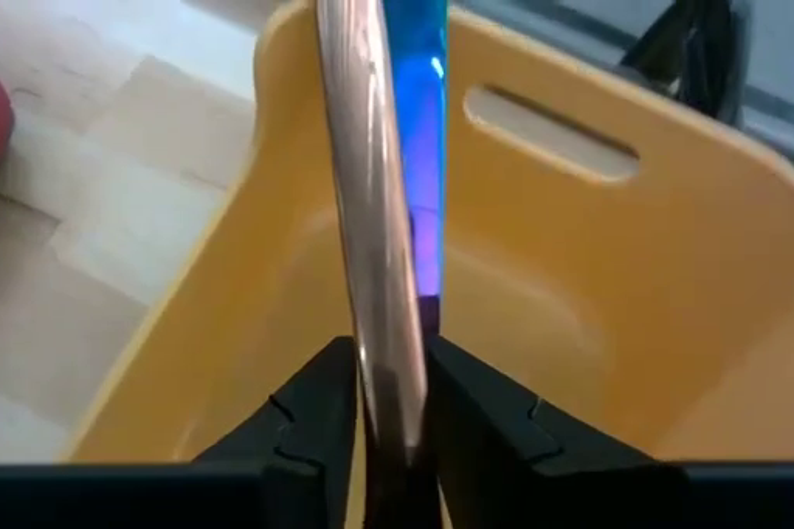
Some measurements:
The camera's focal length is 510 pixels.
The orange bin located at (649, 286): how do the jaws need to move on all three axes to get there? 7.8 centimetres to the right; 0.1 centimetres up; 4.3 centimetres forward
